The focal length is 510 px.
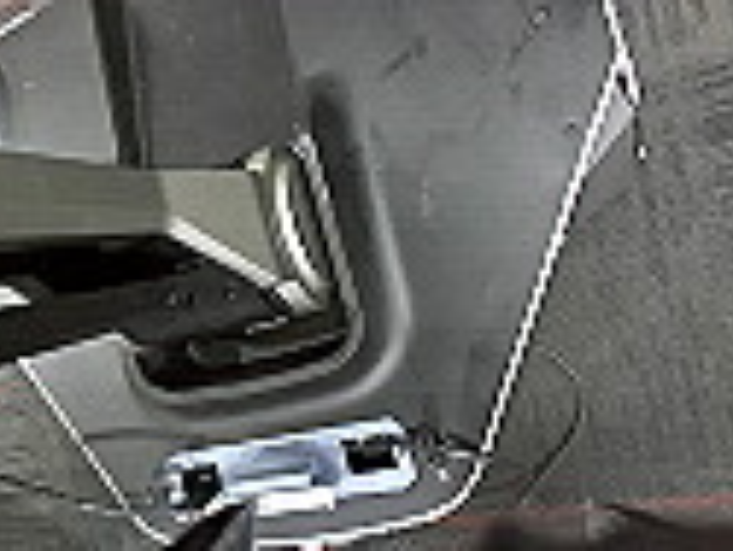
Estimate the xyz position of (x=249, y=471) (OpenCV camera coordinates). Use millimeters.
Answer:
(-100, 167, 428)

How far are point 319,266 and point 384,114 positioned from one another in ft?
0.443

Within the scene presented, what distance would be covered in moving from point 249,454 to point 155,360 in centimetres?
11.8

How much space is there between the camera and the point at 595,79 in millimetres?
368

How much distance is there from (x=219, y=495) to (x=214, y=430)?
55 millimetres

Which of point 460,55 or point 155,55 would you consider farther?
point 155,55

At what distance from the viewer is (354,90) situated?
413mm

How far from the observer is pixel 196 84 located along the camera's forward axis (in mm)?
489

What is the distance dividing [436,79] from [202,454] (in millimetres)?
369

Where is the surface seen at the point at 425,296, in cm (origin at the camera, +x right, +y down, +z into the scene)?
(4.5, 1.6, 39.6)

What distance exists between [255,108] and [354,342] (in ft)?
0.781

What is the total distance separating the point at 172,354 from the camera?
1.519ft

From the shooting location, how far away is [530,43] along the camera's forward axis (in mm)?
379

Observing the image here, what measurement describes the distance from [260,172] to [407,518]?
28.7 cm

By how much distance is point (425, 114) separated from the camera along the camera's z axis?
1.306 ft

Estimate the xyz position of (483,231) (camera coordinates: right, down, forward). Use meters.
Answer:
(0.087, -0.033, 0.385)

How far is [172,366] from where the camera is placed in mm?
454

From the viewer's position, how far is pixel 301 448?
0.418m

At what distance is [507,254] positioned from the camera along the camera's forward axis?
38.1 cm

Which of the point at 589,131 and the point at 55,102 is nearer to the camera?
the point at 589,131
